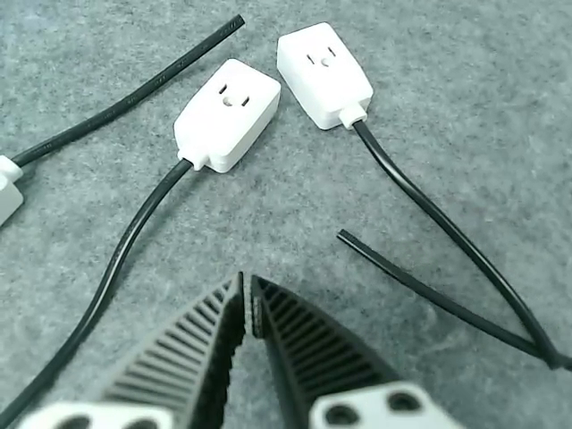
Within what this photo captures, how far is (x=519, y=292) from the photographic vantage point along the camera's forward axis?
0.598ft

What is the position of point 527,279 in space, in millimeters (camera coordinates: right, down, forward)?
(111, 29, 185)

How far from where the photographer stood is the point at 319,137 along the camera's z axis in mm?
204

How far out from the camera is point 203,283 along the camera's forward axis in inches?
6.74

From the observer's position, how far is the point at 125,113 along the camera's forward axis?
201mm

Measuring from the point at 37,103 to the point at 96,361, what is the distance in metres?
0.129

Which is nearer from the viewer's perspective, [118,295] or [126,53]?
[118,295]

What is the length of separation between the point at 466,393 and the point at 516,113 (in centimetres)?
15.0

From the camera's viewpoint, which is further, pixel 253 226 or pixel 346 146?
pixel 346 146

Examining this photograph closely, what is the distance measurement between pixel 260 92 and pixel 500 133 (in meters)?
0.129

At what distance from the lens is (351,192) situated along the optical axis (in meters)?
0.194

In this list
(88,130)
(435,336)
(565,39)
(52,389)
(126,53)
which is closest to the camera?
(52,389)

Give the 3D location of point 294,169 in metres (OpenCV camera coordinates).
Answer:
(0.005, -0.023, 0.196)

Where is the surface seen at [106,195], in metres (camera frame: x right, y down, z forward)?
(-0.081, -0.010, 0.184)

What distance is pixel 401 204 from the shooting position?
194 mm

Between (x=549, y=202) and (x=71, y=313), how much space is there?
22.5 centimetres

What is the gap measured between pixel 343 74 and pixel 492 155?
0.088 meters

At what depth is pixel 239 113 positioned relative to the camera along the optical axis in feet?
0.600

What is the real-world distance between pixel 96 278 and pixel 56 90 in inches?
3.98

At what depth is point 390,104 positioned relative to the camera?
216 mm

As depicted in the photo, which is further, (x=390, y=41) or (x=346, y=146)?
(x=390, y=41)

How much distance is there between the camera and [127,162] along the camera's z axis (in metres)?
0.191

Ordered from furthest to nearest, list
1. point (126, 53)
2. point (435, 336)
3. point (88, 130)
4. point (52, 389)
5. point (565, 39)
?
point (565, 39) > point (126, 53) > point (88, 130) > point (435, 336) > point (52, 389)
